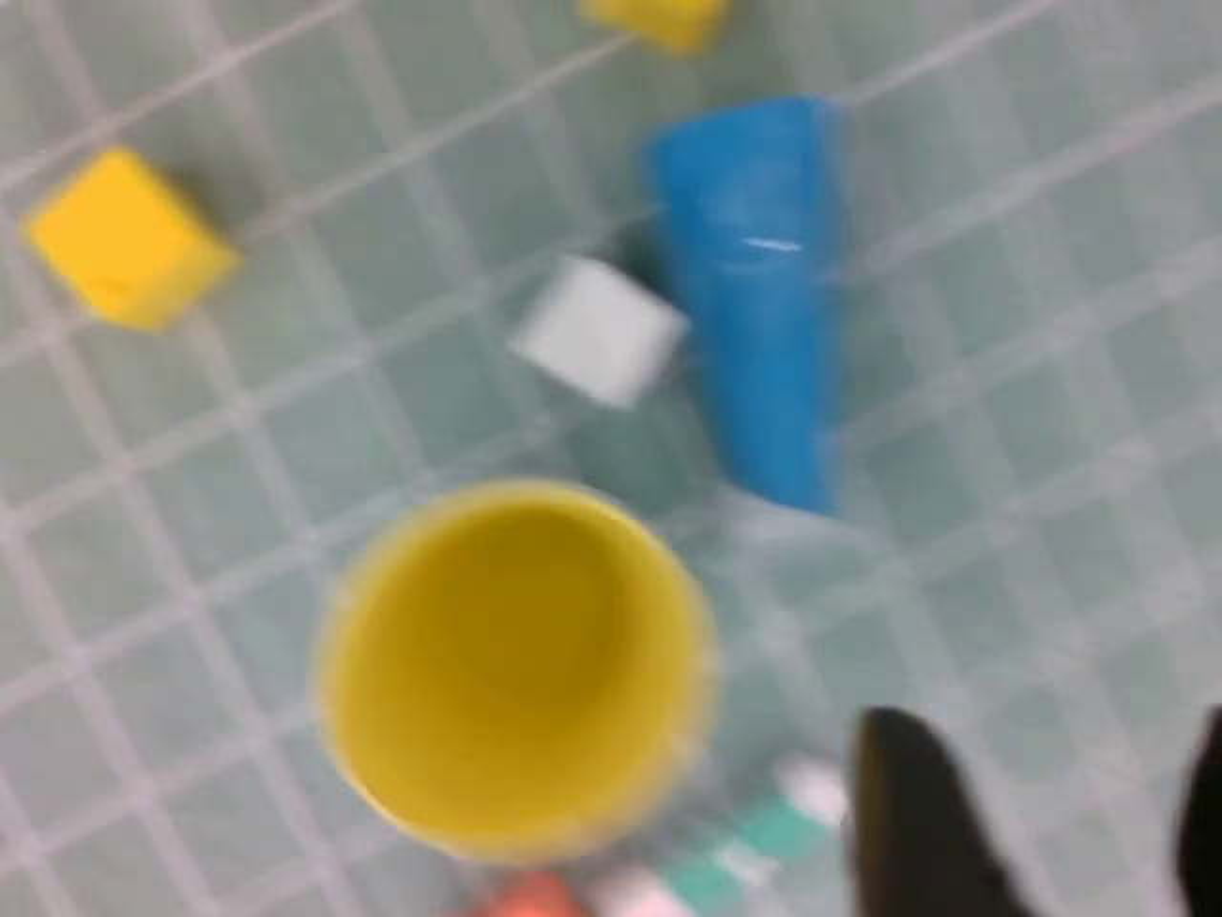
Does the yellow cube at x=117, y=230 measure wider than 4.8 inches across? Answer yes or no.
No
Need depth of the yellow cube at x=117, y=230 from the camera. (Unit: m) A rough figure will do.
Roughly 0.33 metres
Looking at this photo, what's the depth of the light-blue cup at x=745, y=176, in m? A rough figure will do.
Roughly 0.33 metres
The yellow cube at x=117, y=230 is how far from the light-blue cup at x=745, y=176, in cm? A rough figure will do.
Roughly 18 centimetres
